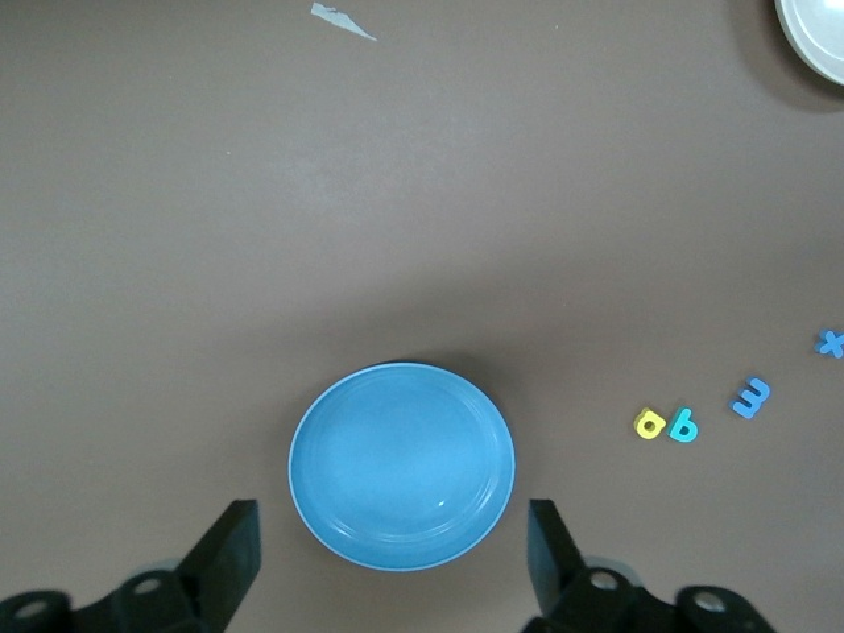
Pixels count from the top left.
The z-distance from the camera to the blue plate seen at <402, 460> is 46.5 cm.
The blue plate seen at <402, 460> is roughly 19.6 cm across.
